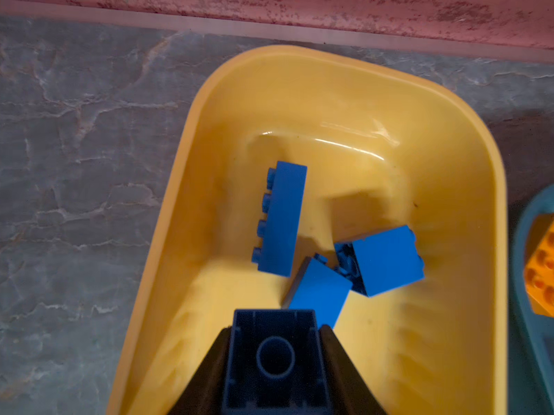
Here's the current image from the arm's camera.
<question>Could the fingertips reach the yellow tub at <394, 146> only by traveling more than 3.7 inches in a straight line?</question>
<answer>yes</answer>
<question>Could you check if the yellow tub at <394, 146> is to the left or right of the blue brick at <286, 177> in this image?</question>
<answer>right</answer>
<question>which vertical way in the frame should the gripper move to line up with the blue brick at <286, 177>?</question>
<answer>up</answer>
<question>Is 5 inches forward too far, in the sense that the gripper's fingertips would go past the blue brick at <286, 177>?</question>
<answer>yes</answer>
